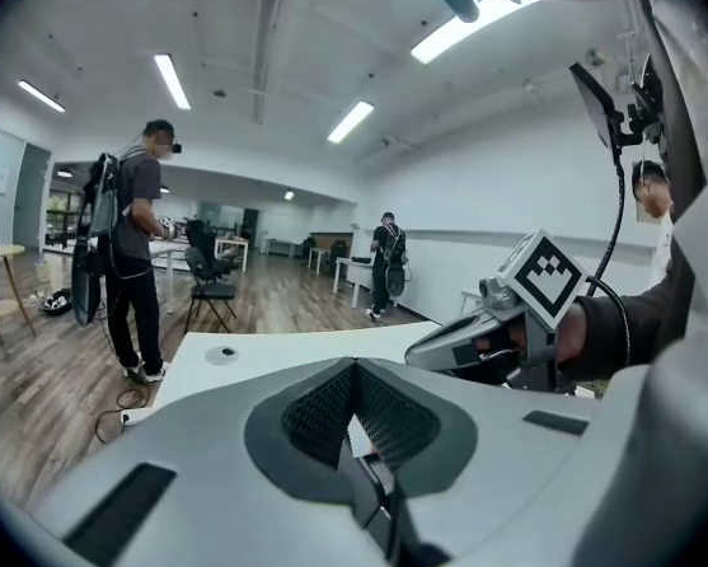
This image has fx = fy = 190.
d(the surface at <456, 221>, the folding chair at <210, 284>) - 3.10 meters
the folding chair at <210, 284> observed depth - 1.72 meters
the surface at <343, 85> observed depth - 1.93 meters
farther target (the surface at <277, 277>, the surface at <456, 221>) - the surface at <277, 277>
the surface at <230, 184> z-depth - 3.80 meters
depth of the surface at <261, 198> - 4.58 meters
